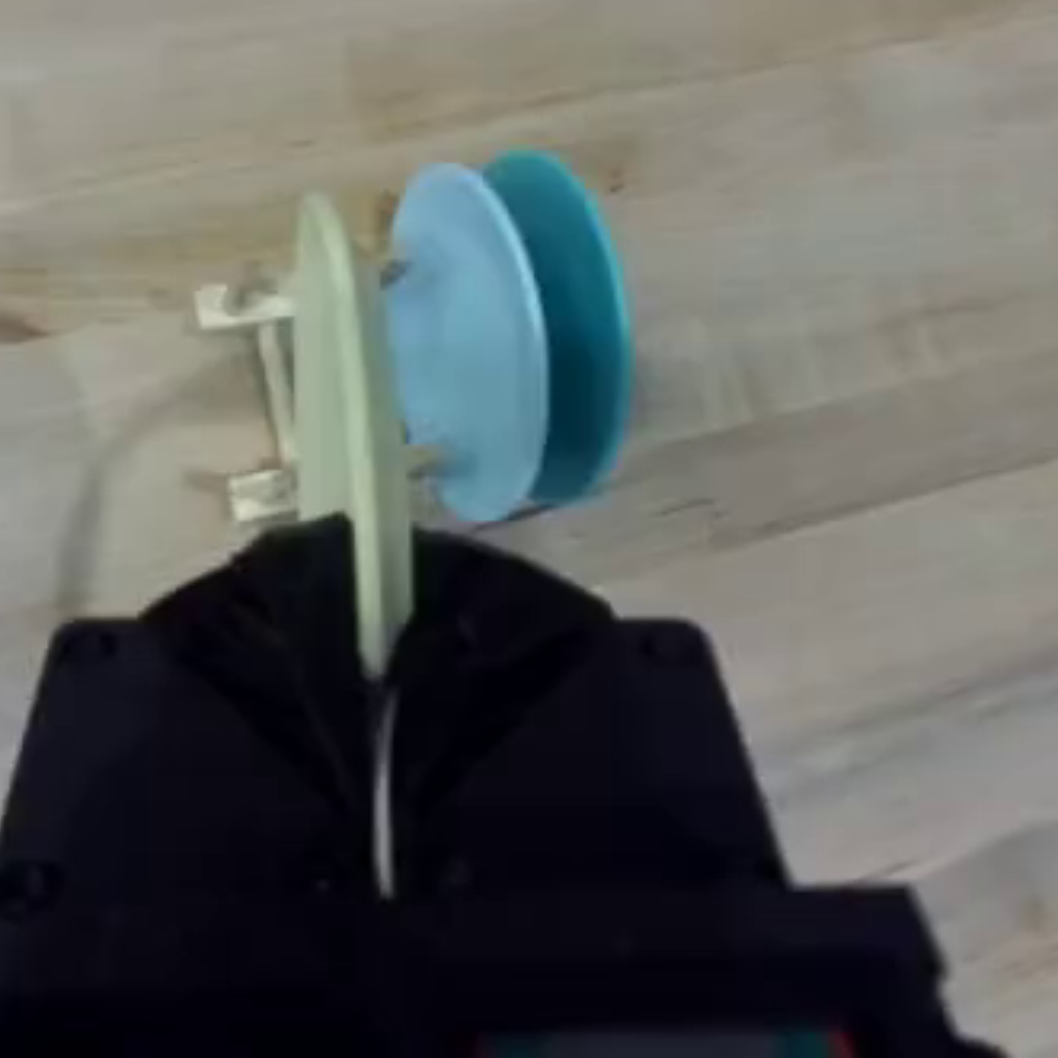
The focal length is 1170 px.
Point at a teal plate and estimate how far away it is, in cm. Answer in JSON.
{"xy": [551, 206], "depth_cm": 34.8}
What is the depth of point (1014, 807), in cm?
46.7
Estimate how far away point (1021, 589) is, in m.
0.475
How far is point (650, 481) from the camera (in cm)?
45.1
